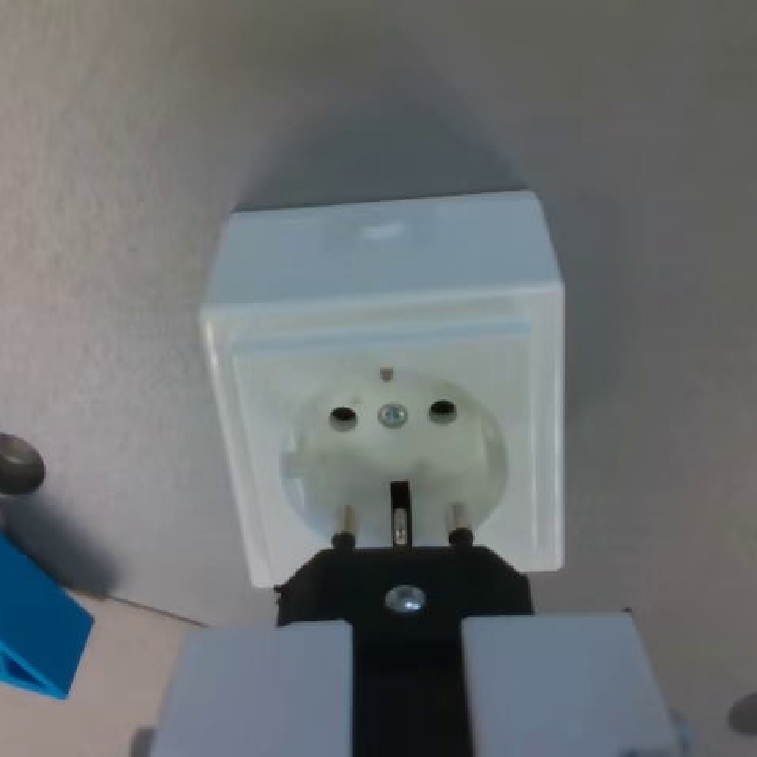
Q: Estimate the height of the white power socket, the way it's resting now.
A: around 1.9 in
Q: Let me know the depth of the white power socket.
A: around 6.2 in
